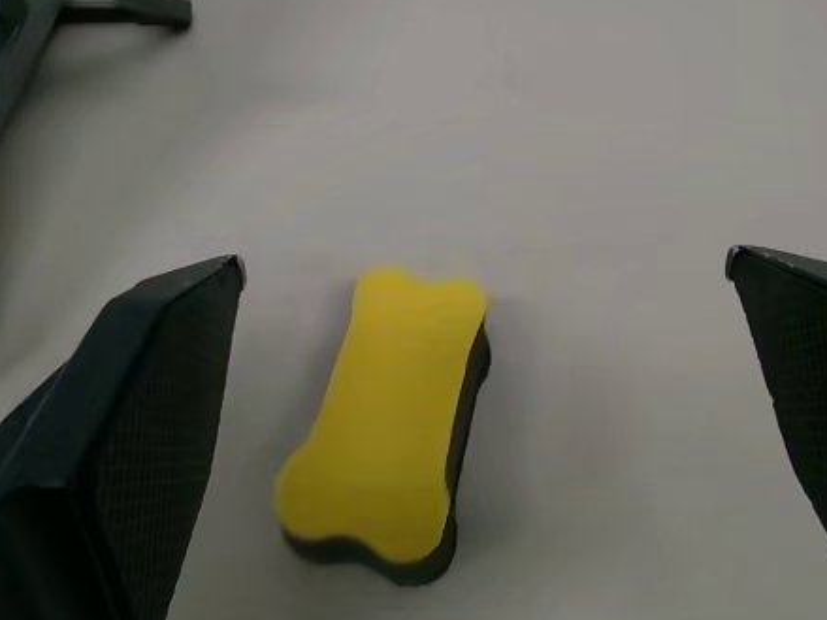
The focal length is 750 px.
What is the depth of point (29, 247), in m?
0.20
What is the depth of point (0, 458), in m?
0.06
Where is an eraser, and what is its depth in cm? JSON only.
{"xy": [385, 423], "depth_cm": 15.2}
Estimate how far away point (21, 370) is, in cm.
18.0
